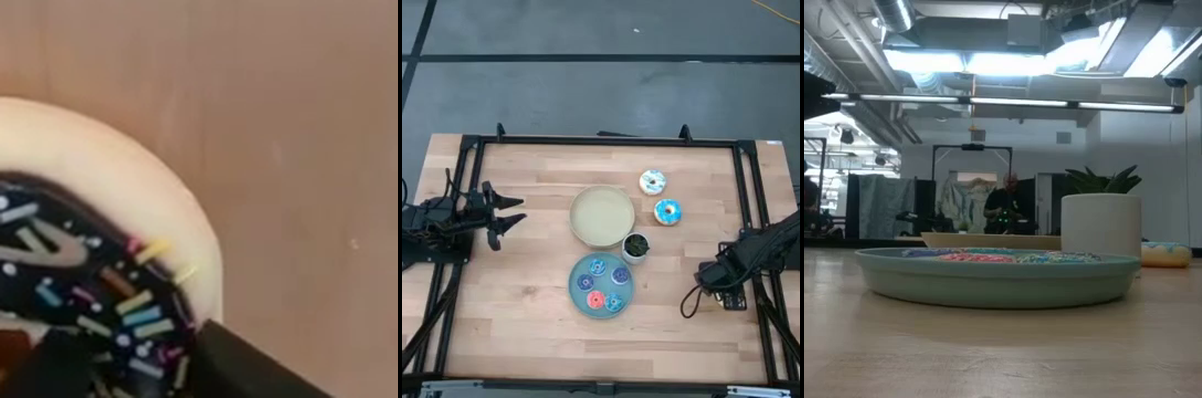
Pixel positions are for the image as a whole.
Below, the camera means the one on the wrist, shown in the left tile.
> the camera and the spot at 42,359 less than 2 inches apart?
no
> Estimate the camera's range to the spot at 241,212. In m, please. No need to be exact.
around 0.12 metres
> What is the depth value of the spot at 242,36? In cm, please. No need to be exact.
around 11 centimetres
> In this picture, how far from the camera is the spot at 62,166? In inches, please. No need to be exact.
around 4 inches
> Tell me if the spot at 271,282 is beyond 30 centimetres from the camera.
no
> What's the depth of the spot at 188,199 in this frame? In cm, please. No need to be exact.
around 11 centimetres
